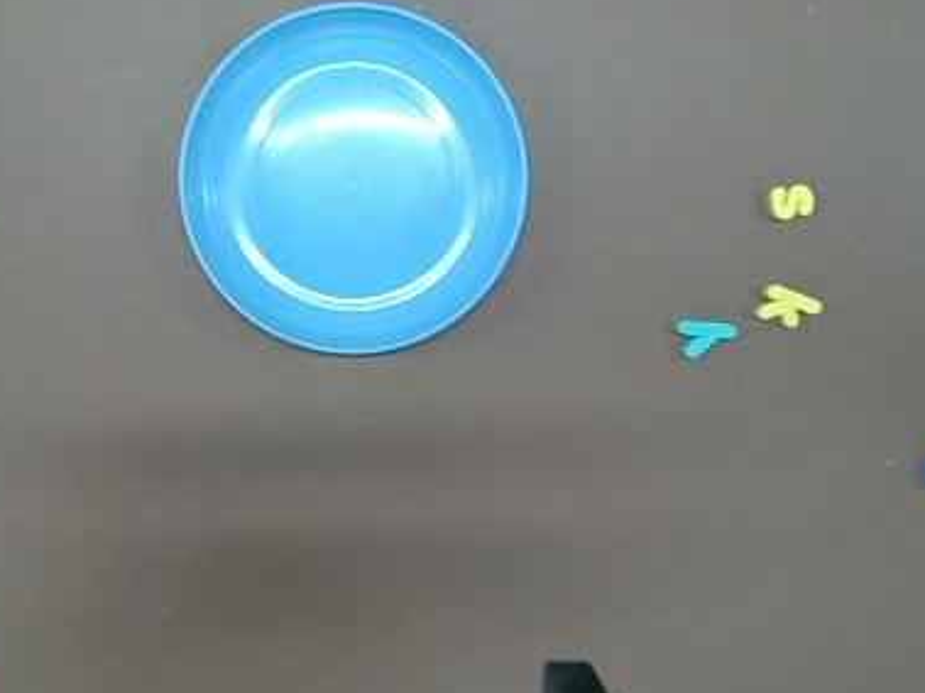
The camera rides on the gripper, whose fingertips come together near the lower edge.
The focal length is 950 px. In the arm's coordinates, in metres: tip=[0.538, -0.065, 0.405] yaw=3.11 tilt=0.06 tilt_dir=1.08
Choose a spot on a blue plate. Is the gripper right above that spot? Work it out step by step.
Blue plate: at (353, 179)
Spot straight below the gripper: (325, 337)
Offset right in the picture ~ 0.017 m
Offset up in the picture ~ 0.091 m
Picture right, in the arm's axes = (cos(yaw), sin(yaw)) = (cos(3.11), sin(3.11)) = (-1.000, 0.032)
Picture up, in the arm's axes = (-sin(yaw), cos(yaw)) = (-0.032, -1.000)
Move = offset right * picture right + offset up * picture up = 0.017 * (-1.000, 0.032) + 0.091 * (-0.032, -1.000) = (-0.020, -0.090) m
Target = tip + move = (0.538, -0.065) + (-0.020, -0.090) = (0.518, -0.155) m
Length of the move = sqrt((-0.020)**2 + (-0.090)**2) = 0.092 m
Lined up (within 0.02 m)? 0.092 >= 0.02, so no
